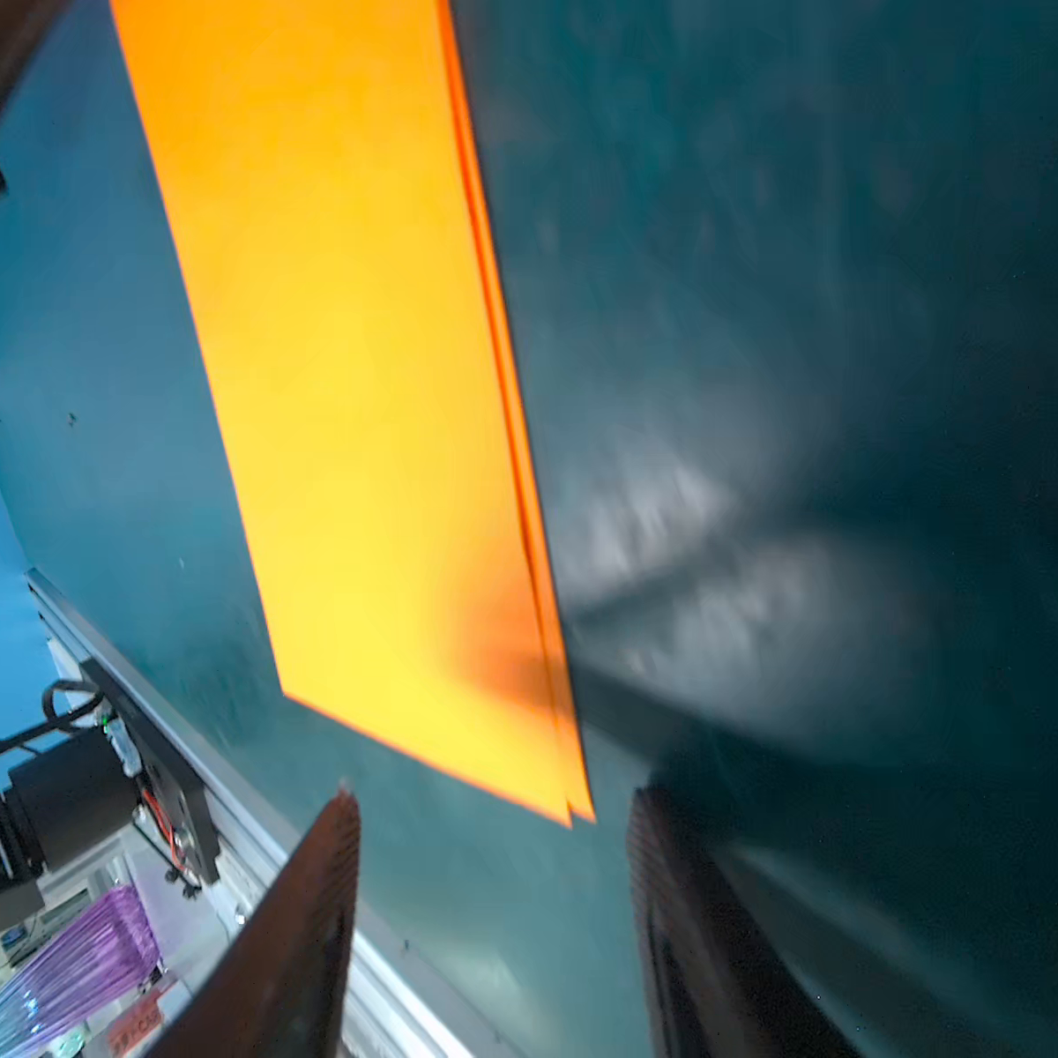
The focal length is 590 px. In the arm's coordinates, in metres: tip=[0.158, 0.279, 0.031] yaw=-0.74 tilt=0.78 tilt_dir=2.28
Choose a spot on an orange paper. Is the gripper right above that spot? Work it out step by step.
Orange paper: at (301, 104)
Spot straight below the gripper: (551, 754)
Error right in the picture ≈ -0.056 m
Error up in the picture ≈ 0.102 m
Picture right, in the arm's axes = (cos(yaw), sin(yaw)) = (cos(-0.74), sin(-0.74)) = (0.738, -0.674)
Picture up, in the arm's axes = (-sin(yaw), cos(yaw)) = (0.674, 0.738)
Move = error right × picture right + error up × picture up = -0.056 × (0.738, -0.674) + 0.102 × (0.674, 0.738) = (0.027, 0.113) m
Target = tip + move = (0.158, 0.279) + (0.027, 0.113) = (0.185, 0.392) m
Length of the move = √(0.027² + 0.113²) = 0.116 m
Lined up (within 0.02 m)? 0.116 ≥ 0.02, so no
